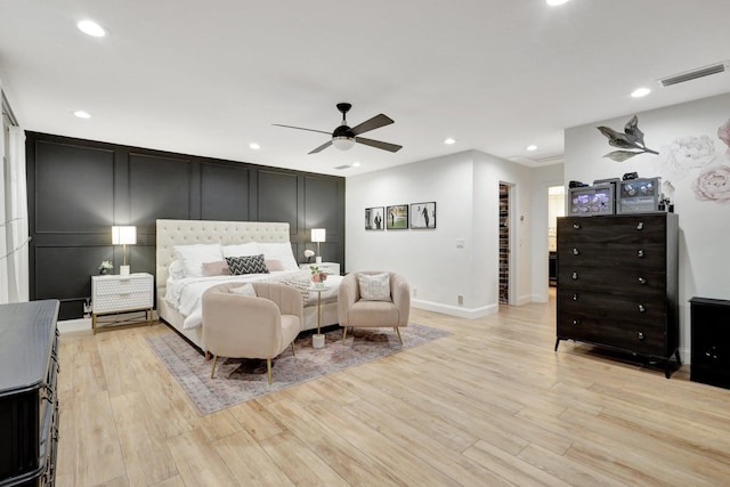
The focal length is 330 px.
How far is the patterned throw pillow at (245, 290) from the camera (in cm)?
350.2
